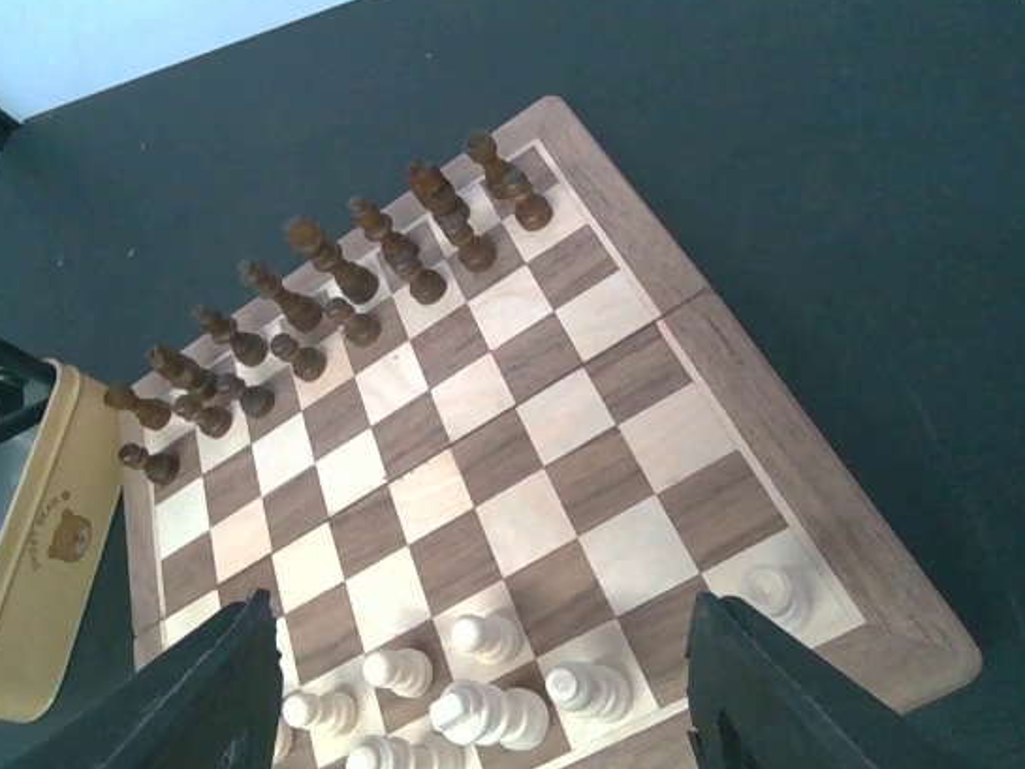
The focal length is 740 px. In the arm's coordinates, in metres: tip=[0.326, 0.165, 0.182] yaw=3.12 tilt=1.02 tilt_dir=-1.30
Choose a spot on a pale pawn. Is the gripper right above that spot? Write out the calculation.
Pale pawn: pixel (401, 672)
Spot straight below the gripper: (716, 723)
Error right in the image ~ -0.093 m
Error up in the image ~ 0.016 m
Image right, in the arm's axes = (cos(yaw), sin(yaw)) = (cos(3.12), sin(3.12)) = (-1.000, 0.022)
Image up, in the arm's axes = (-sin(yaw), cos(yaw)) = (-0.022, -1.000)
Move = error right * image right + error up * image up = -0.093 * (-1.000, 0.022) + 0.016 * (-0.022, -1.000) = (0.093, -0.018) m
Target = tip + move = (0.326, 0.165) + (0.093, -0.018) = (0.419, 0.147) m
Length of the move = sqrt(0.093**2 + (-0.018)**2) = 0.095 m
Lined up (within 0.02 m)? 0.095 >= 0.02, so no
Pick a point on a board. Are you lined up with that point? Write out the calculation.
Board: pixel (565, 446)
Spot straight below the gripper: (716, 723)
Error right in the image ~ -0.036 m
Error up in the image ~ 0.092 m
Image right, in the arm's axes = (cos(yaw), sin(yaw)) = (cos(3.12), sin(3.12)) = (-1.000, 0.022)
Image up, in the arm's axes = (-sin(yaw), cos(yaw)) = (-0.022, -1.000)
Move = error right * image right + error up * image up = -0.036 * (-1.000, 0.022) + 0.092 * (-0.022, -1.000) = (0.034, -0.093) m
Target = tip + move = (0.326, 0.165) + (0.034, -0.093) = (0.360, 0.072) m
Length of the move = sqrt(0.034**2 + (-0.093)**2) = 0.099 m
Lined up (within 0.02 m)? 0.099 >= 0.02, so no
